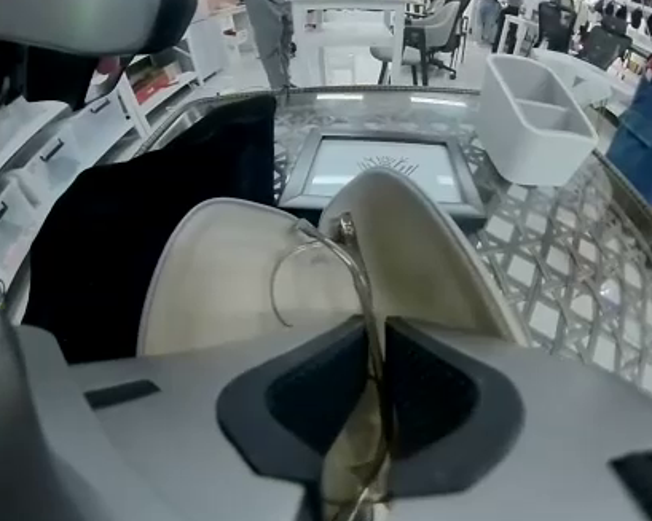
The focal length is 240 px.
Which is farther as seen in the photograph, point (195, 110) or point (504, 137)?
point (195, 110)

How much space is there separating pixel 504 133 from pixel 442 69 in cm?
279.4

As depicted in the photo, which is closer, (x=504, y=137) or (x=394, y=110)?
(x=504, y=137)

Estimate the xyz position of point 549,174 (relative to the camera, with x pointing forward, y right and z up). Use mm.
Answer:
(150, 203, 69)

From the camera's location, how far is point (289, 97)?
306mm

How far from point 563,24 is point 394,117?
2.733 metres

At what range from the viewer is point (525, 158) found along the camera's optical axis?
5.67 inches

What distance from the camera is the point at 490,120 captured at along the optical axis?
0.175 m

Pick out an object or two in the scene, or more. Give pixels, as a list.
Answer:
- case (219,279)

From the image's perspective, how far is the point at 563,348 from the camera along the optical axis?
0.378ft

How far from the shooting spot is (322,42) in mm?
904

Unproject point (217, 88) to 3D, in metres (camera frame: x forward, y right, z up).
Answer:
(1.975, -1.183, 1.630)

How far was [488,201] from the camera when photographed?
7.10 inches

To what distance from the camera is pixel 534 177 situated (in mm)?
157

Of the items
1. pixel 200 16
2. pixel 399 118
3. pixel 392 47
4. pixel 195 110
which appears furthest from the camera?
pixel 200 16

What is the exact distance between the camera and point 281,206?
7.17 inches

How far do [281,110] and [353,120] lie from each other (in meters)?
0.110

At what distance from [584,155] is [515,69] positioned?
0.416 feet
